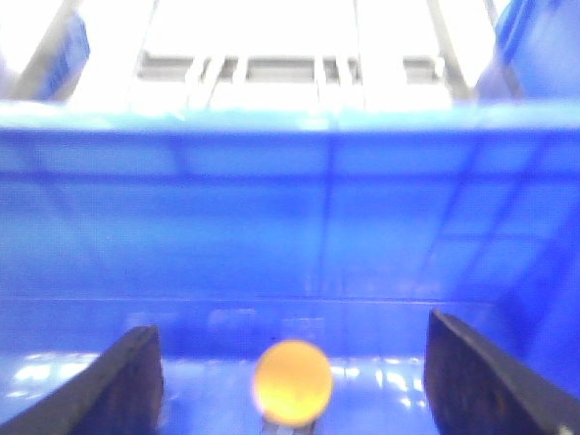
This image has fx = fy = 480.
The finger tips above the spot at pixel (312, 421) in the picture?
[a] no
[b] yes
b

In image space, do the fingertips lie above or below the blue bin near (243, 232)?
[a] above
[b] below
b

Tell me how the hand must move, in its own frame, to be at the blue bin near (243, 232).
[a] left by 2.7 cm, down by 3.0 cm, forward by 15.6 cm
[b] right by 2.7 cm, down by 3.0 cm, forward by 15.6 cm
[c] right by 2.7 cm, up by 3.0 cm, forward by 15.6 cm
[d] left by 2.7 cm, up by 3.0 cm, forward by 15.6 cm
a

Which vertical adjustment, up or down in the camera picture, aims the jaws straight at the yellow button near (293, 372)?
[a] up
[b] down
b

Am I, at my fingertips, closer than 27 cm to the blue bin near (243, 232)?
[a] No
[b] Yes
b

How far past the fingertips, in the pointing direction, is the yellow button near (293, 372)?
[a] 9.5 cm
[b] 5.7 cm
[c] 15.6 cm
a

